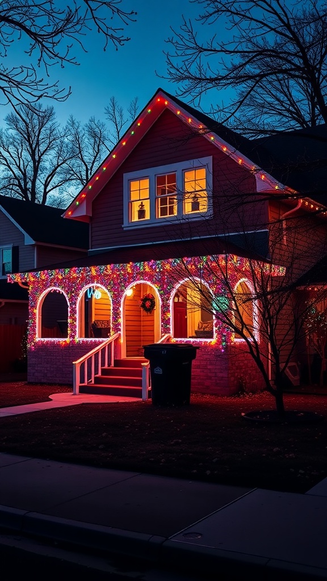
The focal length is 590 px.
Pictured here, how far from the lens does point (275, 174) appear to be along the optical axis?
1460cm

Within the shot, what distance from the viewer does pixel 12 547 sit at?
16.7 feet

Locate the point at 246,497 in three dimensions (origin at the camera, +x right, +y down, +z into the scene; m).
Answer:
(0.82, 2.07, 5.93)

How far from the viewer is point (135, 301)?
61.2 ft

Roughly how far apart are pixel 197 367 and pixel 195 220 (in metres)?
4.40

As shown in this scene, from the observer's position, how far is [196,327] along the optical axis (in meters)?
18.5

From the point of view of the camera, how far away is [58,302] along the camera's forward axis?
89.9 ft

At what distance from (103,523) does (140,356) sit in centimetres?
1208

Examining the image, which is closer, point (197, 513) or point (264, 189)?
point (197, 513)

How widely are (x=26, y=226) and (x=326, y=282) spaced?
16.6 meters

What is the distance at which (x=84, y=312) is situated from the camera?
59.8ft

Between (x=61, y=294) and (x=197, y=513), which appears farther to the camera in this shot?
(x=61, y=294)

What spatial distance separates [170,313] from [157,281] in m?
0.89

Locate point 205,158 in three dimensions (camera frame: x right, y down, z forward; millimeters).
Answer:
(1179, -3745, 16797)

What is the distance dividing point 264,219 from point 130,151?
5.37m

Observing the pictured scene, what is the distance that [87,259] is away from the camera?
58.4ft

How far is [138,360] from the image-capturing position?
50.8 ft

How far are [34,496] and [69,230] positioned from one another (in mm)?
24486

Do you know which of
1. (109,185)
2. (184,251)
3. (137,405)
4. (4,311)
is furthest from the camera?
(4,311)

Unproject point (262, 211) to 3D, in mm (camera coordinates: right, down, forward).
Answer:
(2606, -2068, 15641)

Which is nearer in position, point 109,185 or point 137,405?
point 137,405

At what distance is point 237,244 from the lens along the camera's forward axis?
15.7 metres

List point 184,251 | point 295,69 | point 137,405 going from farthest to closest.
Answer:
point 184,251
point 137,405
point 295,69
